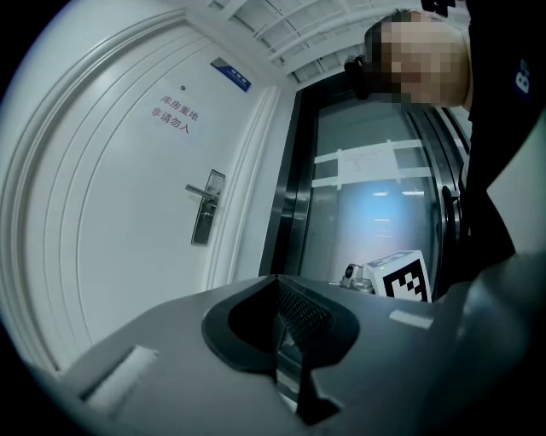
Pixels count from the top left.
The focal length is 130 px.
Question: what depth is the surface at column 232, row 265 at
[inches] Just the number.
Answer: 21.4

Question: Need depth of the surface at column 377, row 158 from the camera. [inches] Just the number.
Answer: 22.4

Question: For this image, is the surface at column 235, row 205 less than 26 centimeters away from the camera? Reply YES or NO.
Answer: NO

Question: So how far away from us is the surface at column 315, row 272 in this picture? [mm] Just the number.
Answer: 645

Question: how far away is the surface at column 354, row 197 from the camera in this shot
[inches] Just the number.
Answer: 24.4

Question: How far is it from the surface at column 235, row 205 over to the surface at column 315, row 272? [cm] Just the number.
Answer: 53.9

